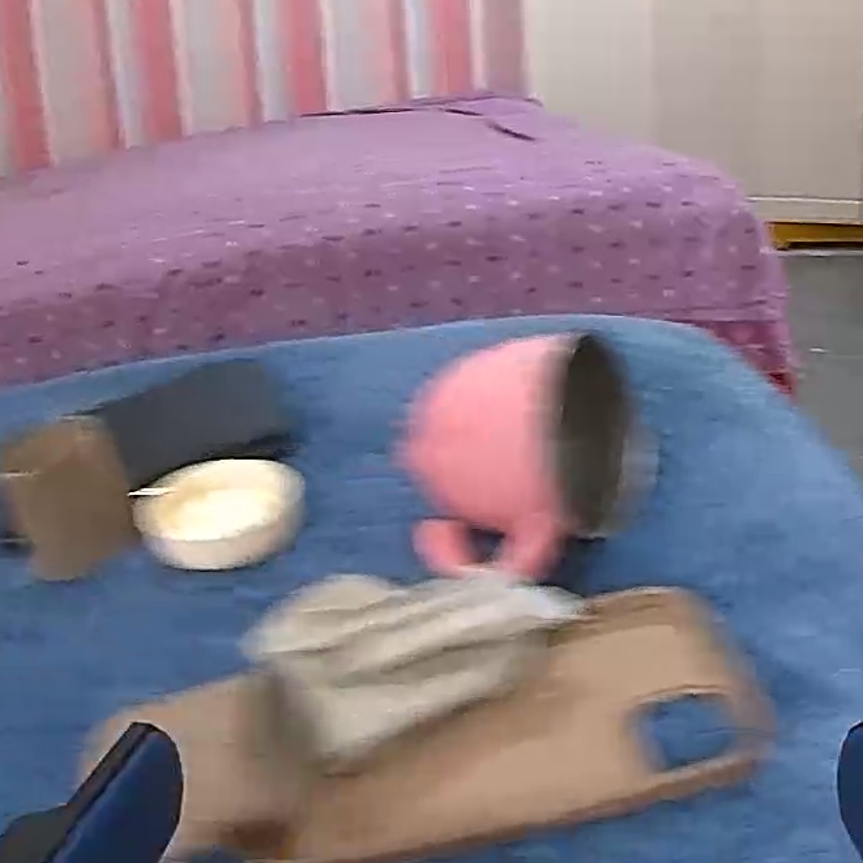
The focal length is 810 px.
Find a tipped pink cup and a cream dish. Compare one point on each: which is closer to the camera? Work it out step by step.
Tipped pink cup: at (520, 460), depth ~ 27.1 cm
Cream dish: at (219, 512), depth ~ 31.0 cm
Depths: 27.1 < 31.0
Closer to the camera: tipped pink cup
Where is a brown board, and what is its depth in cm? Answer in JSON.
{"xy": [507, 760], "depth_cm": 21.8}
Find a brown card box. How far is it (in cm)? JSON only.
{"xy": [63, 492], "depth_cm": 28.3}
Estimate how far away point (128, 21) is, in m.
2.216
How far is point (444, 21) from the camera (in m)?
2.473
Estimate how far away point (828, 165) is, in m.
2.387
